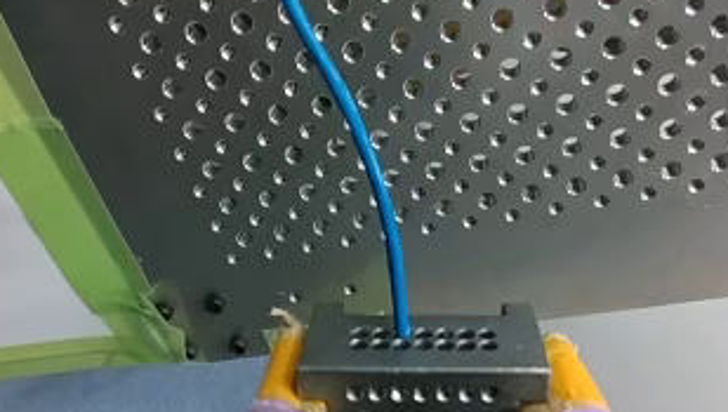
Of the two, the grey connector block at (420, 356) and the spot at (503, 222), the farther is the spot at (503, 222).
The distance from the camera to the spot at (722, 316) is 33.8 centimetres.
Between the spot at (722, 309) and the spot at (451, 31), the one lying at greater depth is the spot at (722, 309).
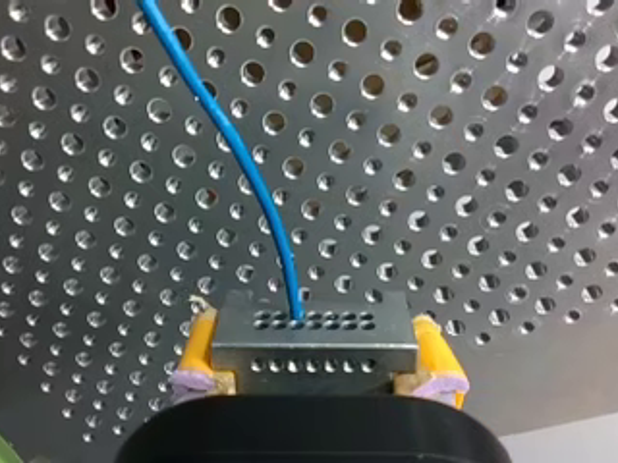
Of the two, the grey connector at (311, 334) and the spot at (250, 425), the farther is the grey connector at (311, 334).
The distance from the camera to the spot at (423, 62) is 21.3 centimetres.
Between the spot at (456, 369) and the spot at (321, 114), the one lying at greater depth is the spot at (321, 114).
